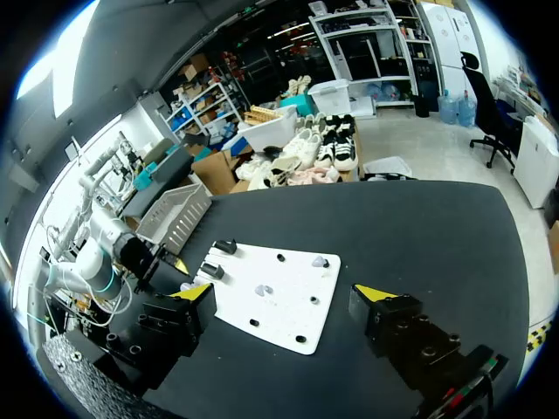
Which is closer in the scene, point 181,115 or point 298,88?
point 298,88

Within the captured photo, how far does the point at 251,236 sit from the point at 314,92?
1.194 metres

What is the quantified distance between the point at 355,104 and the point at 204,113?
332.8cm

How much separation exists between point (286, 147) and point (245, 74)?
3.185 meters

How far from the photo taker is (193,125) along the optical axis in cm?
363.9

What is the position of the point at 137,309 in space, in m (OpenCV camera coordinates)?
(-0.465, 0.288, 0.396)

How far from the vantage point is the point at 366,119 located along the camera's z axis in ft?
7.279

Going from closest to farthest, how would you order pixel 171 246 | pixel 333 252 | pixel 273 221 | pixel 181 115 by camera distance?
pixel 333 252 → pixel 273 221 → pixel 171 246 → pixel 181 115

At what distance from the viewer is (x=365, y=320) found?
73 mm

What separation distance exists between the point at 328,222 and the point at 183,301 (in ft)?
0.992

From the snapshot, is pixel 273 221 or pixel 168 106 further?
pixel 168 106

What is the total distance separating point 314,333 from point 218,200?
50.2cm

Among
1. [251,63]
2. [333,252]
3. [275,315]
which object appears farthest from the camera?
[251,63]

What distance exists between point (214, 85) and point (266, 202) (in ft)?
11.383

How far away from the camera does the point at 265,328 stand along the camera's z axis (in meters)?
0.243

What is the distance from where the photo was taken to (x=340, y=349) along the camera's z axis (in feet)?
0.621

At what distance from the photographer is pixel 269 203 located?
0.452m

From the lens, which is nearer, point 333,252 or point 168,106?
point 333,252

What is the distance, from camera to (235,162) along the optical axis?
6.091 feet

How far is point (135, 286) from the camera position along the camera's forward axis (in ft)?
0.896

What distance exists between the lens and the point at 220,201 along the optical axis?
0.575m

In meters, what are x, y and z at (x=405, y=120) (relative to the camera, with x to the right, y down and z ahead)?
(1.655, -1.337, 1.828)

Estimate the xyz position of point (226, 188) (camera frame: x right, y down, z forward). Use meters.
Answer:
(-0.540, -0.289, 1.677)
